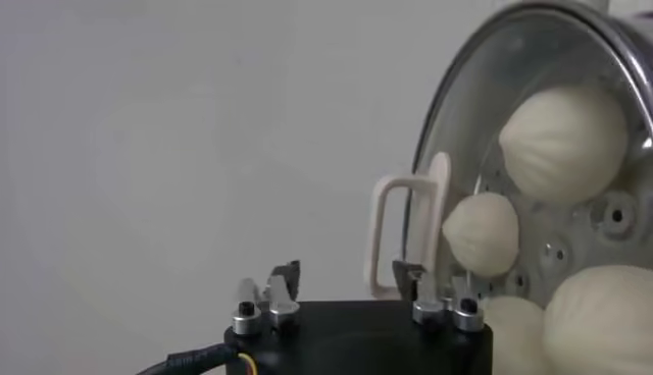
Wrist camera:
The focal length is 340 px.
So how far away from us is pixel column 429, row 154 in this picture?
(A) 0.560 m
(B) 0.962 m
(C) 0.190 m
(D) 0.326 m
D
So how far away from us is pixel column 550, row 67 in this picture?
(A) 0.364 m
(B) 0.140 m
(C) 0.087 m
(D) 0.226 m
D
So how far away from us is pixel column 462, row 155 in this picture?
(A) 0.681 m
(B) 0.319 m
B
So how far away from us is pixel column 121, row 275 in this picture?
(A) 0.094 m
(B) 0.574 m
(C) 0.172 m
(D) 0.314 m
B
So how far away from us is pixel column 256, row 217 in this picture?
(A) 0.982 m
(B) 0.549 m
B
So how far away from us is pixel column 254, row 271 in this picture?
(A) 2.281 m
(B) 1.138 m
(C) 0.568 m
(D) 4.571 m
C
